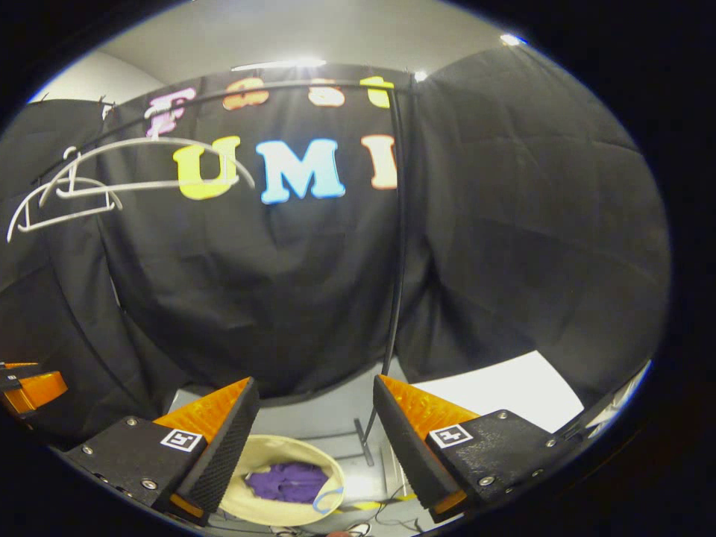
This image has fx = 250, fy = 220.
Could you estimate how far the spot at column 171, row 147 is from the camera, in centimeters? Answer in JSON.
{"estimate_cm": 71.9}
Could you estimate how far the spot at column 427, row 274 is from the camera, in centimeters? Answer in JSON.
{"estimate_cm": 123.6}
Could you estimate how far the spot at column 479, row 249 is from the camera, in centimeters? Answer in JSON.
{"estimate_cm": 88.6}
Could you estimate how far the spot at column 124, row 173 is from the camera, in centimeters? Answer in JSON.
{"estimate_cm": 63.1}
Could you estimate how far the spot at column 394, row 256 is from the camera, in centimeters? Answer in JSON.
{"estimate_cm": 115.0}
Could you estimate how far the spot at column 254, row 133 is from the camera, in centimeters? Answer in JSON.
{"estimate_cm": 82.1}
